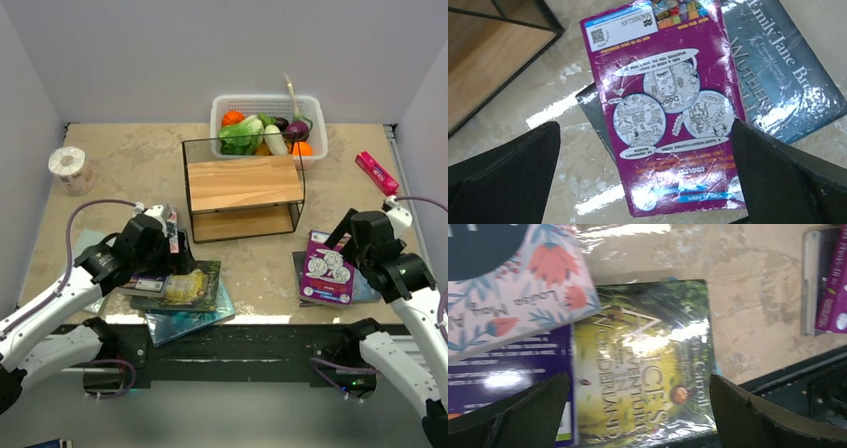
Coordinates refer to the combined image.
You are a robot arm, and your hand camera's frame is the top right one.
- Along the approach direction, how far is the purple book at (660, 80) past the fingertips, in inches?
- about 3.7 inches
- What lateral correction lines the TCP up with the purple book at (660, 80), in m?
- 0.013 metres right
